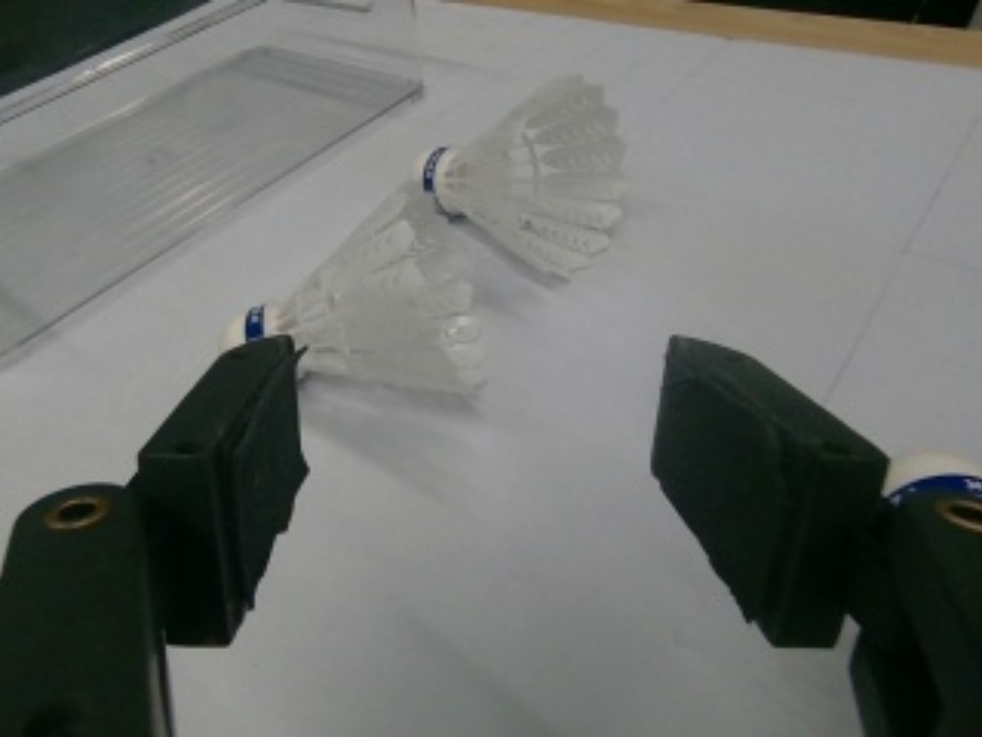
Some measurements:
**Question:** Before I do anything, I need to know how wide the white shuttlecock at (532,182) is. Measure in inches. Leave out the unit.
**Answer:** 2.3

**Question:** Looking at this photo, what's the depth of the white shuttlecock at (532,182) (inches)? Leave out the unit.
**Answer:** 9.4

